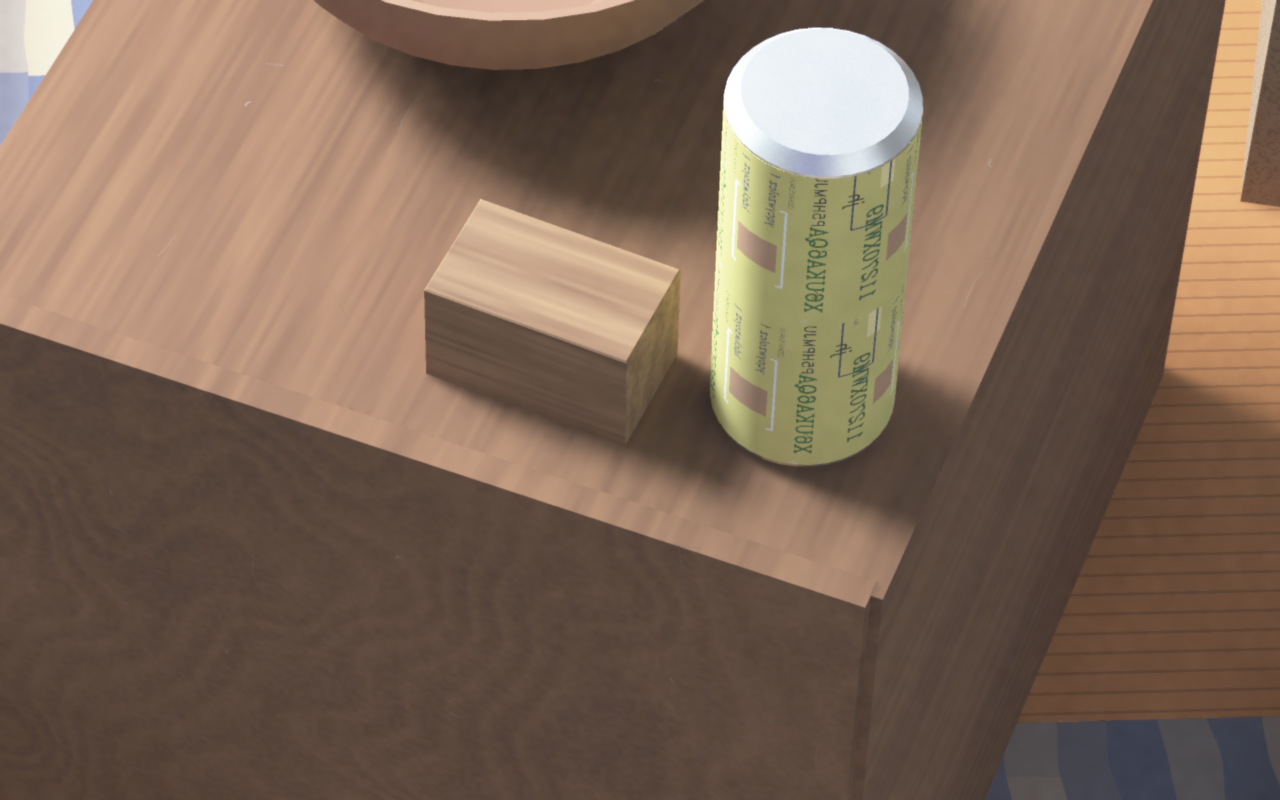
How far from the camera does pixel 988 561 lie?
1.535m

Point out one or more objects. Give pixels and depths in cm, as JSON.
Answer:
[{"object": "block", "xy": [552, 321], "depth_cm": 136.7}]

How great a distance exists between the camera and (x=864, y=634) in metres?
1.368

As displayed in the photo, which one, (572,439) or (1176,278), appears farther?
(1176,278)

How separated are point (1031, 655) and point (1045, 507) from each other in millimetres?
101

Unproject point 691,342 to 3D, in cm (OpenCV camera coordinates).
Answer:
(1.5, -1.7, 141.3)

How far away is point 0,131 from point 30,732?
382mm

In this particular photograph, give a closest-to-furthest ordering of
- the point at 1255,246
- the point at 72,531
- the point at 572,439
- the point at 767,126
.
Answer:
1. the point at 767,126
2. the point at 572,439
3. the point at 72,531
4. the point at 1255,246

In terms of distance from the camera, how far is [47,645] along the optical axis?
1.537 m

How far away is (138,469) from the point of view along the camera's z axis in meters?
1.441

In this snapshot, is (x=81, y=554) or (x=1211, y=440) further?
(x=1211, y=440)

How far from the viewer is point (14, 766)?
1603 millimetres

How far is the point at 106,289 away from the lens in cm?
142.1

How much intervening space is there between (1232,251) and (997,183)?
434 millimetres

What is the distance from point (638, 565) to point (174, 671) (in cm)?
20.5

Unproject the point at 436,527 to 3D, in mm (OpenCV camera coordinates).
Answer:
(-59, 37, 1405)

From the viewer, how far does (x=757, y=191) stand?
129.6cm

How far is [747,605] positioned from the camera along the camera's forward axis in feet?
4.512
